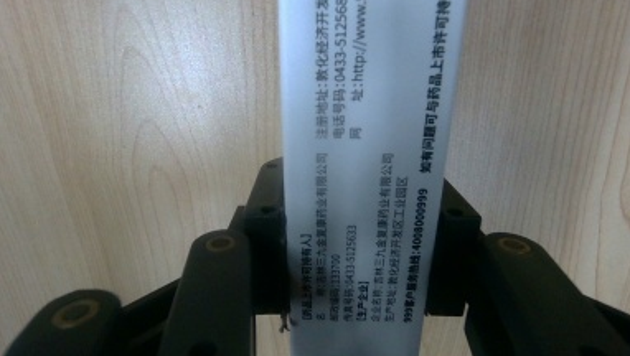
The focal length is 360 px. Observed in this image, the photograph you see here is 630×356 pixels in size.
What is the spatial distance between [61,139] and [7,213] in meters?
0.053

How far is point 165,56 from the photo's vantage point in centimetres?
14.4

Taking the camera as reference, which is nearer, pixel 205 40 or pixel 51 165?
pixel 205 40

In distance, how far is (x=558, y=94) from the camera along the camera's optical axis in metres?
0.151

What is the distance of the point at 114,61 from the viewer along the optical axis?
0.476ft

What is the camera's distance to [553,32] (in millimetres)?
141

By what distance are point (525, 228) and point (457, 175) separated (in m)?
0.047

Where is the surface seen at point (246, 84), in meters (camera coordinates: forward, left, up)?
(0.149, 0.029, 0.039)

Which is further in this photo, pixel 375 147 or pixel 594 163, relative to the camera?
pixel 594 163

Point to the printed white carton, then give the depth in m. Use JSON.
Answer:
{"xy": [373, 98], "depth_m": 0.057}

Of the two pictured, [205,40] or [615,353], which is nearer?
[615,353]

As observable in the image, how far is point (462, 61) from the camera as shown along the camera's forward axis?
0.146 m

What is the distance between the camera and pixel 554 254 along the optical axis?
18.3 cm

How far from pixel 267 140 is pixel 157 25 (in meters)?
0.064

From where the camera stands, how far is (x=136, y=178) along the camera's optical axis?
0.542 ft

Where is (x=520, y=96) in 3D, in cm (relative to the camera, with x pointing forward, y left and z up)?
(15.1, -8.7, 3.5)

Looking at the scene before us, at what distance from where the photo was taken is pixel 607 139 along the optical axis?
159mm

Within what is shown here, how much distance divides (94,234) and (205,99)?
0.092m
